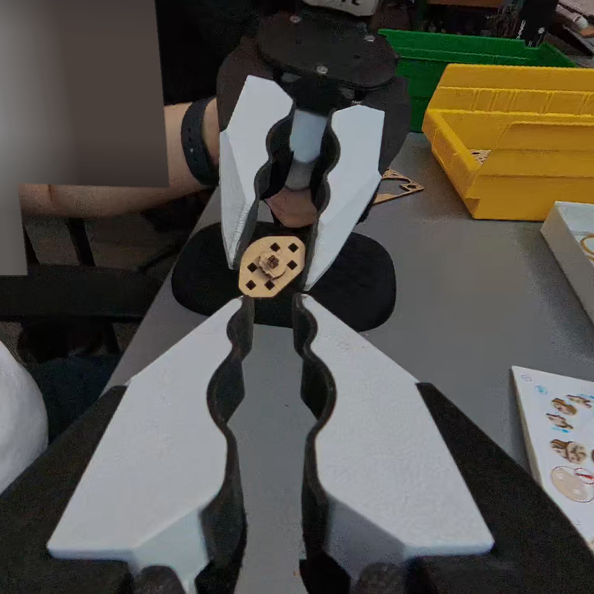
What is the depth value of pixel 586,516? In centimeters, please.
22.6cm
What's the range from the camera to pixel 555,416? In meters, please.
0.282m
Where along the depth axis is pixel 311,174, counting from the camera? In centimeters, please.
25.5cm
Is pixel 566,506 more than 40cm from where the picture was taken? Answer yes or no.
No
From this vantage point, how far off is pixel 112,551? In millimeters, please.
59mm
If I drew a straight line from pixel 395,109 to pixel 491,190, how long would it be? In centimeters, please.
27.7cm
